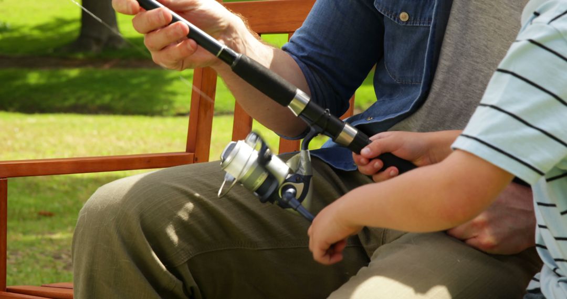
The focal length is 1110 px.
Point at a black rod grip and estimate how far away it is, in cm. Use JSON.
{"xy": [383, 157], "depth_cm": 136.9}
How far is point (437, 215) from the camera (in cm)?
110.0
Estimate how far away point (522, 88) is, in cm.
106.5
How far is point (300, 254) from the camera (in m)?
1.430
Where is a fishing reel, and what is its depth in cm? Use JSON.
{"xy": [268, 173], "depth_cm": 132.8}
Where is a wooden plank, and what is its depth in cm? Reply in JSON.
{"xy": [202, 114], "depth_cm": 185.4}
